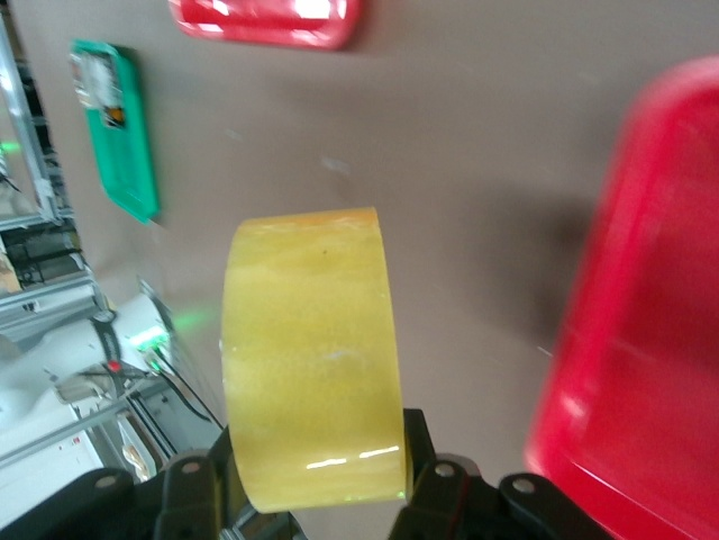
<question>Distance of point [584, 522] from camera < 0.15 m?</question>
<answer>yes</answer>
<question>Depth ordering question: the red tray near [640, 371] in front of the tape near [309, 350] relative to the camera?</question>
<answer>no</answer>
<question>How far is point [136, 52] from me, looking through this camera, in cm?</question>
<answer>73.7</answer>
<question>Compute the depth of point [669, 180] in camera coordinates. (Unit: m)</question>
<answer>0.255</answer>
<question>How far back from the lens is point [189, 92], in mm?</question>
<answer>648</answer>
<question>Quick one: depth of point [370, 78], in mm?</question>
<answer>396</answer>
